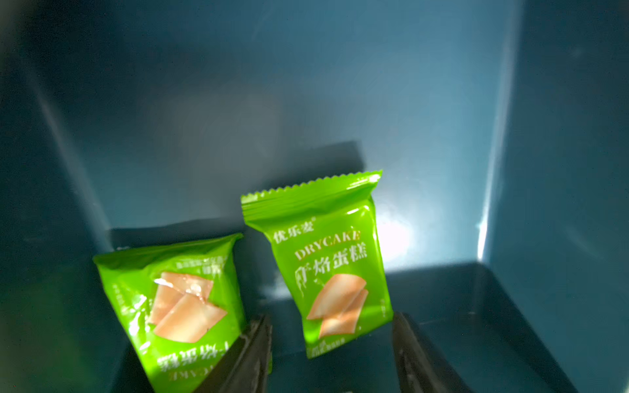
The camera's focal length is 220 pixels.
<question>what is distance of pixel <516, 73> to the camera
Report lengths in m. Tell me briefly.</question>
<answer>That's 0.106 m.</answer>
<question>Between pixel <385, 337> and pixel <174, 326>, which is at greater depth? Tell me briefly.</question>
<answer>Pixel <385, 337> is the farther one.</answer>
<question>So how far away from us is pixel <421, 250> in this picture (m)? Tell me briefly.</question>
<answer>Maybe 0.135 m.</answer>
